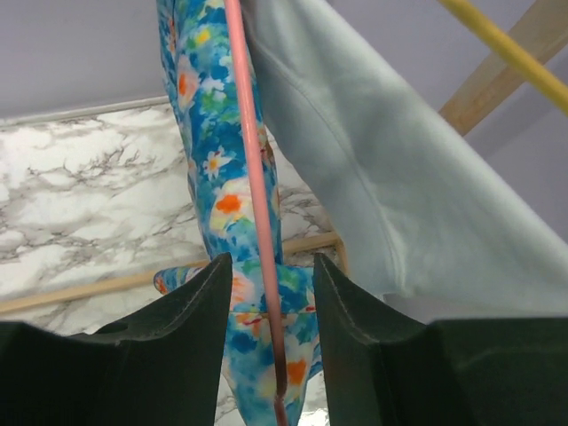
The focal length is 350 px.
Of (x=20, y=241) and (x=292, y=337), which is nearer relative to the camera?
(x=292, y=337)

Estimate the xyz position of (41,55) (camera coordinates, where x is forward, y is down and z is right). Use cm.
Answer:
(49.1, -22.7, -34.9)

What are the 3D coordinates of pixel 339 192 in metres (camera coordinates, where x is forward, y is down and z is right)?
(0.317, -0.021, 0.048)

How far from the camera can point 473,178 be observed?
0.625 ft

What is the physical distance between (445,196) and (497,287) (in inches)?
2.40

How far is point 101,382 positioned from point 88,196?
0.582m

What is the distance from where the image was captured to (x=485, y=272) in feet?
0.684

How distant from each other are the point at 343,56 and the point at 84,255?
19.05 inches

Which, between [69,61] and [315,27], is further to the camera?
[69,61]

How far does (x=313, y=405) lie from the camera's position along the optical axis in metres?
0.502

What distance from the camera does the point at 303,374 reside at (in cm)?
17.7

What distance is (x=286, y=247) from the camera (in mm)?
553

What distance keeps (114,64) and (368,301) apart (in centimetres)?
59.2

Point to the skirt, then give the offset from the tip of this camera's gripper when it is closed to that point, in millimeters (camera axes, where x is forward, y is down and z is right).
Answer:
(200, 115), offset (53, -77, -44)

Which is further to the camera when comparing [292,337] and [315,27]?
[315,27]

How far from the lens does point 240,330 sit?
0.169m

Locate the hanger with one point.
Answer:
(248, 133)

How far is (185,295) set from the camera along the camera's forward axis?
0.321 ft

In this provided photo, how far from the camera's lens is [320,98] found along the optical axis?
275 mm
